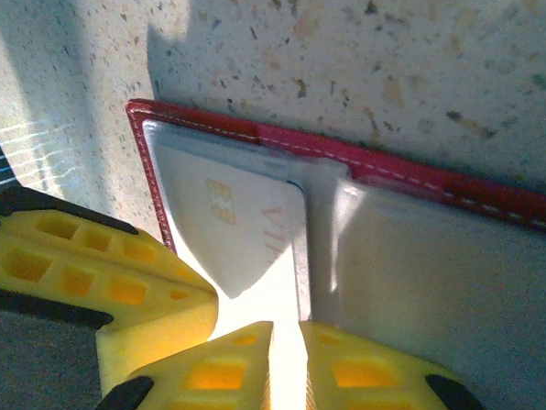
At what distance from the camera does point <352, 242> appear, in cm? Point <352, 242> lies at roughly 7.0 centimeters from the camera.
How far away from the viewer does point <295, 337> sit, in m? The camera sees point <295, 337> at a depth of 0.099 meters.
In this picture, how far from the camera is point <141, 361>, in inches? Point <141, 361> sits 3.5 inches from the camera.
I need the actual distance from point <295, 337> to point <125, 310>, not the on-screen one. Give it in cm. The straight-line distance between point <295, 337> and point <125, 310> is 4.5 centimeters.
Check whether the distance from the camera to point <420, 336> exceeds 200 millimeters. no
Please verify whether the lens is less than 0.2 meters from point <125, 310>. yes
